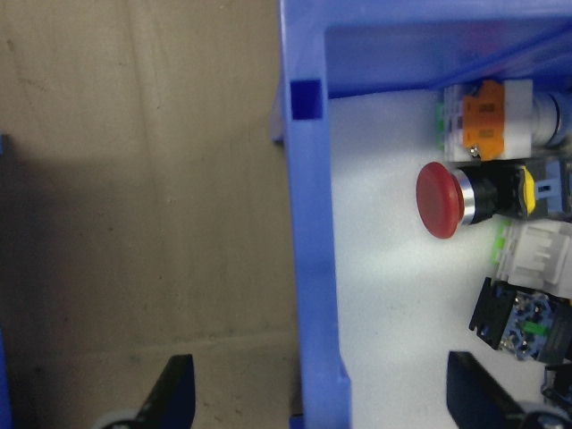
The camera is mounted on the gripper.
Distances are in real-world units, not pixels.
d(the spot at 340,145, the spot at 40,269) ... 19.2cm
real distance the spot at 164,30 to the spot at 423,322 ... 23.1cm
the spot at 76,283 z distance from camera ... 24.7cm
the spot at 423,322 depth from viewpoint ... 25.9cm
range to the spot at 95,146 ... 23.7cm
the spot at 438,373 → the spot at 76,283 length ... 23.2cm
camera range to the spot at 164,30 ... 23.2cm
